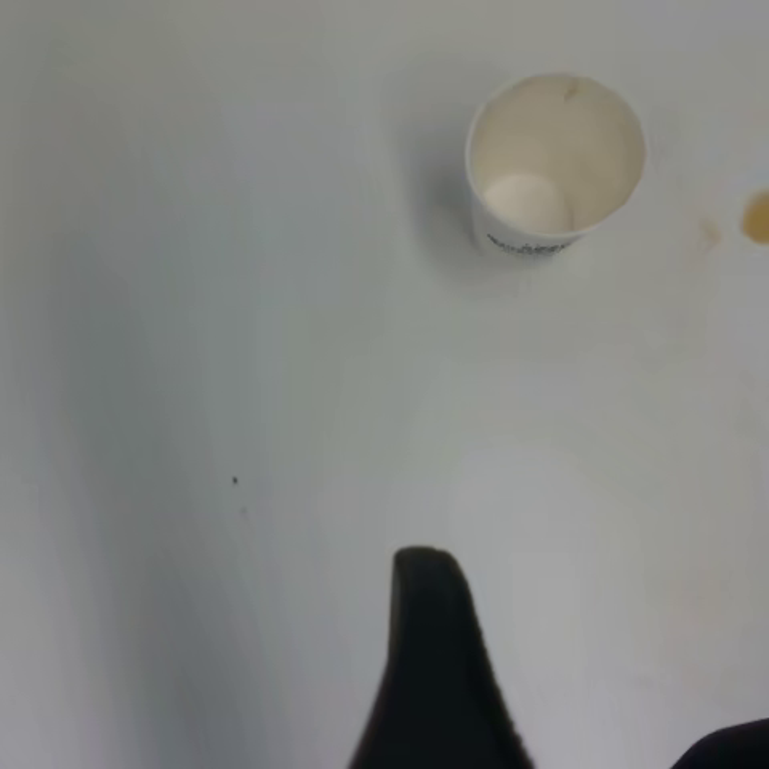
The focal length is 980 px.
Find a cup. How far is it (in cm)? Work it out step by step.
Position in the image: (556, 140)
Edges: (545, 76), (566, 246)
Size in the image = √((566 − 545)² + (246 − 76)²) = 171 px
Real size ≈ 9.1 cm
Distance = focal length × real size ÷ size in the image = 980 × 9.1 ÷ 171 = 52.2 cm
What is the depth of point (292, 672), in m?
0.599
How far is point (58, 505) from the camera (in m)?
0.633
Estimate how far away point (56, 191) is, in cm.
66.5
